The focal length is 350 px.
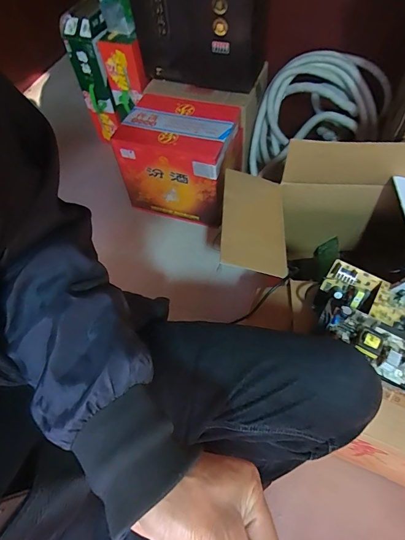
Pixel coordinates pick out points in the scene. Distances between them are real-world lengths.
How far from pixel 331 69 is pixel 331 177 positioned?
1.454ft

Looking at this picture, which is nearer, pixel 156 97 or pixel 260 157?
pixel 156 97

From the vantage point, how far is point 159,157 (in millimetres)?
974

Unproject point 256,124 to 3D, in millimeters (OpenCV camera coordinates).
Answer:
(183, -490, 1162)

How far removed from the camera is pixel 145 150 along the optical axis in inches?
38.21

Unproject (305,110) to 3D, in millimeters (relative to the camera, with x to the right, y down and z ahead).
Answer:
(331, -512, 1106)

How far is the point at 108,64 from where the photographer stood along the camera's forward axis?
1075mm

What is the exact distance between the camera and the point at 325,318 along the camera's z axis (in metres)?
0.548

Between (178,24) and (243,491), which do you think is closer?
(243,491)

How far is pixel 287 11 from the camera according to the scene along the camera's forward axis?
1.079 metres

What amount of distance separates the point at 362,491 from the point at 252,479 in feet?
2.088

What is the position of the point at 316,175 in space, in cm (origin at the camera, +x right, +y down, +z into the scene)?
(27.1, -22.4, 82.1)

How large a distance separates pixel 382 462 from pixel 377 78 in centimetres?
101.1

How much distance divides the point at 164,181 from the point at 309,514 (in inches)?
35.36

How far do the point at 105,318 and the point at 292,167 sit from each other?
66.2 centimetres

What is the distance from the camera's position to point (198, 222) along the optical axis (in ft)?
3.766

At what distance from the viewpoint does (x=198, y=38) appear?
3.141ft

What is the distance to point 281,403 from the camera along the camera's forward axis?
0.407 metres

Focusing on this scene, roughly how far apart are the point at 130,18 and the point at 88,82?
267mm

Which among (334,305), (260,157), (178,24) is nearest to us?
(334,305)

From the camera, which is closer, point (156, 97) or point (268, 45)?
point (156, 97)

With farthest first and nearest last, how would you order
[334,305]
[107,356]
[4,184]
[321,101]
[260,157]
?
[260,157] > [321,101] > [334,305] > [107,356] > [4,184]

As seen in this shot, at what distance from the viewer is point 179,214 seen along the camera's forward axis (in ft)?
3.763
